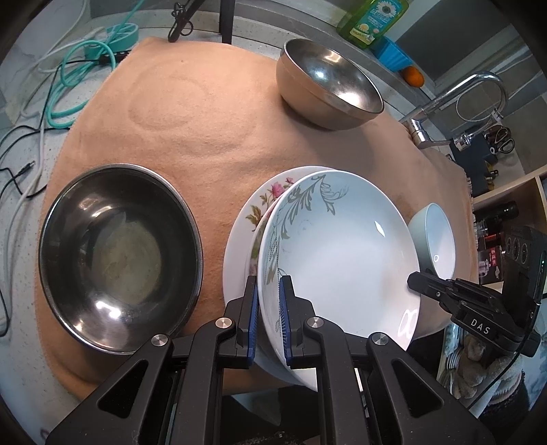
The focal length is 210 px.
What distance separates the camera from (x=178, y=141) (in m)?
0.172

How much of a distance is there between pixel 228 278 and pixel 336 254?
89 mm

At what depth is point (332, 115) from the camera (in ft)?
0.633

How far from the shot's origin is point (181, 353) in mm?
62

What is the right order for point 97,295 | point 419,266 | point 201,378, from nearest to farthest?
point 201,378, point 97,295, point 419,266

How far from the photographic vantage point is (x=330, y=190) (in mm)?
166

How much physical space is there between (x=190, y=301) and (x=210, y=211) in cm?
8.4

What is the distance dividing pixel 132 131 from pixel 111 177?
9.4cm

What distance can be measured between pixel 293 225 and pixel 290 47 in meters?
0.217

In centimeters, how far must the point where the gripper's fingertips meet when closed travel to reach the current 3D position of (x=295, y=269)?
2.4

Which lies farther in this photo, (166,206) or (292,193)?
(292,193)

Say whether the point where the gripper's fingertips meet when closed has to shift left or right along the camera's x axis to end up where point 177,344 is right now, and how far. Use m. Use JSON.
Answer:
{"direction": "left", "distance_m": 0.035}

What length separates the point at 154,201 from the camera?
11.3cm

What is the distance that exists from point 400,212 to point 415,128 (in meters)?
0.247

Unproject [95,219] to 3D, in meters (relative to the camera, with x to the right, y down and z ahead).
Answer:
(-0.114, -0.005, 0.103)

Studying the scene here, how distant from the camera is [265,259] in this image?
0.384 feet

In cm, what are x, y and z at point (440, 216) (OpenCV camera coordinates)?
(25.1, -1.7, 23.2)

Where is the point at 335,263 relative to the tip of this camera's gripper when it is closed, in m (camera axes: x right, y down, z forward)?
(0.054, -0.006, 0.033)

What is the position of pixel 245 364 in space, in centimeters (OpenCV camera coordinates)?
(-0.9, 5.0, 6.5)

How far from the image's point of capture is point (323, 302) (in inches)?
5.88

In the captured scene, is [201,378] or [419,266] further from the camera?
[419,266]

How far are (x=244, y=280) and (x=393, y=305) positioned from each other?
148 mm

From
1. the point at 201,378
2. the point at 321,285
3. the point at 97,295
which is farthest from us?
the point at 321,285

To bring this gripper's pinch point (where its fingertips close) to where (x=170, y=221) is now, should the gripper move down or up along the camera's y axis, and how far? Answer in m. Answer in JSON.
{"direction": "up", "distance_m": 0.038}

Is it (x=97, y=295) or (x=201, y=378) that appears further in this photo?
(x=97, y=295)

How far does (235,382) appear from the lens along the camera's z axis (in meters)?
0.142

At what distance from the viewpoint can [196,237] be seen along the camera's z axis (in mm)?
107
